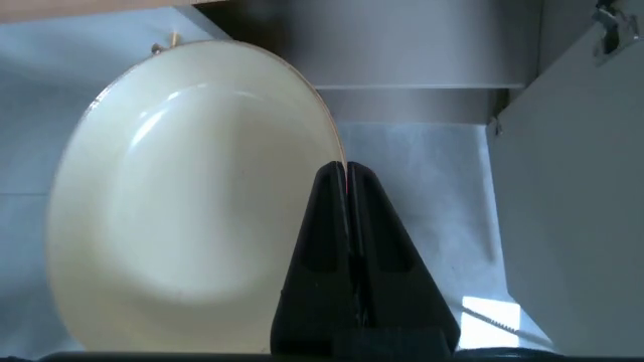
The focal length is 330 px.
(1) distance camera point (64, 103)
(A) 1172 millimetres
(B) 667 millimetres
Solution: (B)
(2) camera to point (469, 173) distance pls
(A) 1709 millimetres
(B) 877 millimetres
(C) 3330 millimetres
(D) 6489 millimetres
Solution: (B)
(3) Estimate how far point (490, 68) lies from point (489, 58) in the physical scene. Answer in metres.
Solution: 0.016 metres
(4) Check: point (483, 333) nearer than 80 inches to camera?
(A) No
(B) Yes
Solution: (B)
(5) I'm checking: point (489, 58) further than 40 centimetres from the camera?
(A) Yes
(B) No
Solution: (A)
